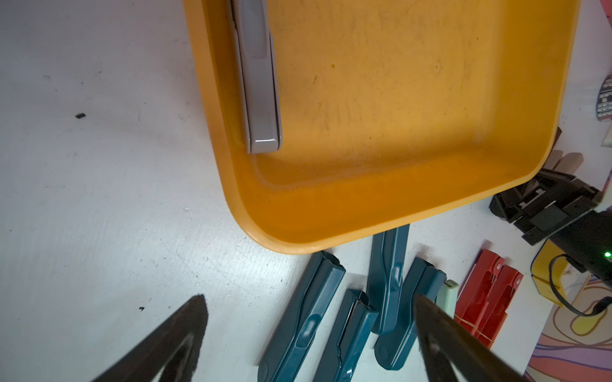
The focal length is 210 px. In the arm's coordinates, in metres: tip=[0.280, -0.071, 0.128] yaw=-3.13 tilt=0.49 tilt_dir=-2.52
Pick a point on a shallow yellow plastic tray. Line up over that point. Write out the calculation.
Shallow yellow plastic tray: pixel (421, 88)
Going straight down, the gripper lands at: (256, 222)
Offset right in the image ~ 0.188 m
Offset up in the image ~ 0.123 m
Image right, in the arm's axes = (cos(yaw), sin(yaw)) = (cos(-3.13), sin(-3.13)) = (-1.000, -0.012)
Image up, in the arm's axes = (-sin(yaw), cos(yaw)) = (0.012, -1.000)
Move = offset right * image right + offset up * image up = 0.188 * (-1.000, -0.012) + 0.123 * (0.012, -1.000) = (-0.187, -0.125) m
Goal = tip + move = (0.280, -0.071) + (-0.187, -0.125) = (0.093, -0.196) m
Length of the move = sqrt((-0.187)**2 + (-0.125)**2) = 0.225 m
Lined up already (within 0.02 m)? 0.225 >= 0.02, so no
